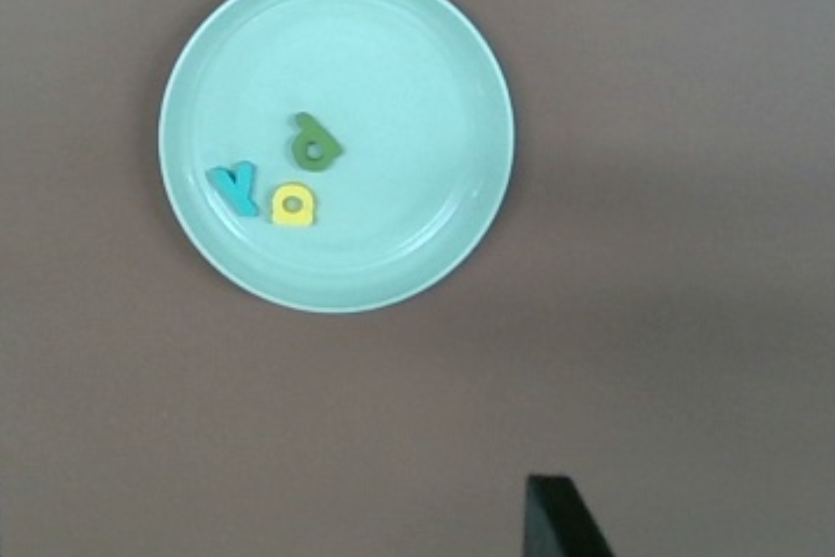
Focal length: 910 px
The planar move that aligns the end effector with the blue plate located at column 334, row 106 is 1.8cm right and 5.3cm up.
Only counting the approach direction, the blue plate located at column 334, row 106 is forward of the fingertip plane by 36.6cm.
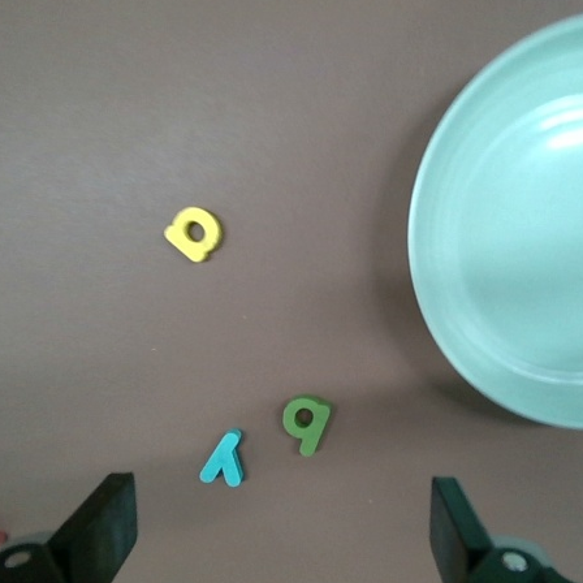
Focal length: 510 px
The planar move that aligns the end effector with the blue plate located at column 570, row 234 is 14.3cm right and 8.5cm up.
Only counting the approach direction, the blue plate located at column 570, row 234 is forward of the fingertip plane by 10.8cm.
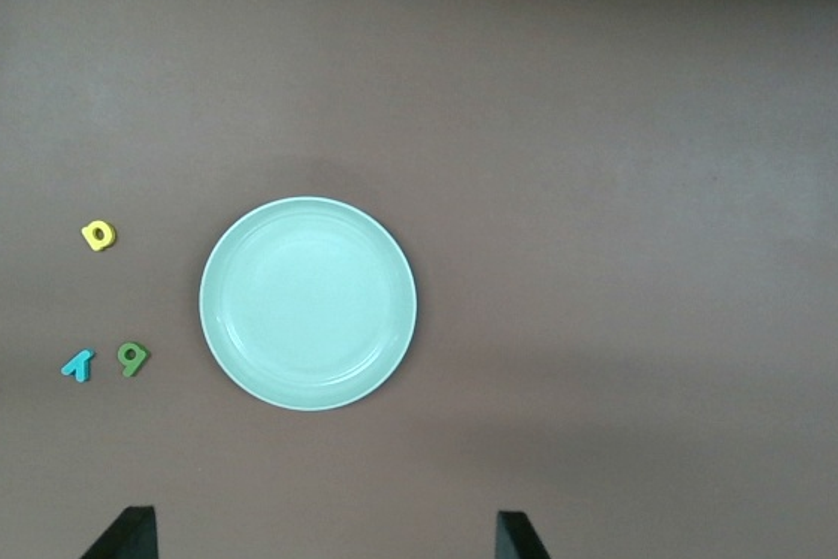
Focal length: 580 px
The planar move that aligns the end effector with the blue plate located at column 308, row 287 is 4.4cm left and 3.9cm up.
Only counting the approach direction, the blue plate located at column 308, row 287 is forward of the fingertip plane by 39.3cm.
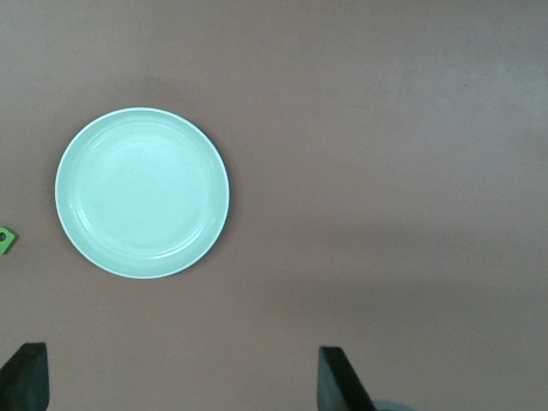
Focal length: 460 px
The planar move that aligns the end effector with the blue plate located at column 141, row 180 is 7.6cm left and 2.5cm up.
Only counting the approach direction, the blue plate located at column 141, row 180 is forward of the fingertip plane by 38.8cm.
